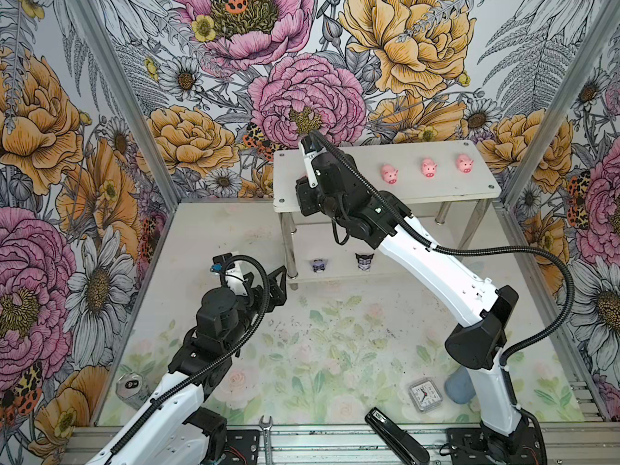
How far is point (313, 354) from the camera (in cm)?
88.9
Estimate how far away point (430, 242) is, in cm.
53.0
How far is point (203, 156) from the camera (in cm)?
111.9
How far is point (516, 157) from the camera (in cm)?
115.0
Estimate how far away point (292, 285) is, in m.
1.00
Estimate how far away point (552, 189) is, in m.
1.06
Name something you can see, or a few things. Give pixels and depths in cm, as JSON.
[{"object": "black white kuromi toy", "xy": [363, 262], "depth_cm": 93.8}]
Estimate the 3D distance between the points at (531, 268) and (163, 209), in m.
1.22
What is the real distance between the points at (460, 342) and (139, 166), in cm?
98.4
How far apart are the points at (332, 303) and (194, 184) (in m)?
0.64
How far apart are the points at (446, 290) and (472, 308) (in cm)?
4.3
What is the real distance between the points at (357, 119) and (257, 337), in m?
0.67
